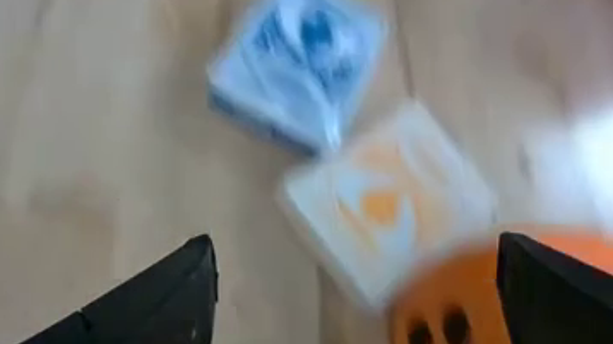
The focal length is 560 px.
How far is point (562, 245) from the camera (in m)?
0.195
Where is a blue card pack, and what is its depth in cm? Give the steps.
Pixel: (290, 72)
Opposite edges: (237, 27), (363, 93)
Size in the image = sqrt((363 - 237)^2 + (93 - 27)^2) = 142 px
True size ≈ 6.9 cm
Distance from the camera = focal length * true size / size in the image = 560 * 6.9 / 142 = 27.2 cm
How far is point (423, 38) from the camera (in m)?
0.335
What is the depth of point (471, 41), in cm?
34.9
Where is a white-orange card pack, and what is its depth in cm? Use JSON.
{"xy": [392, 199], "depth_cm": 25.5}
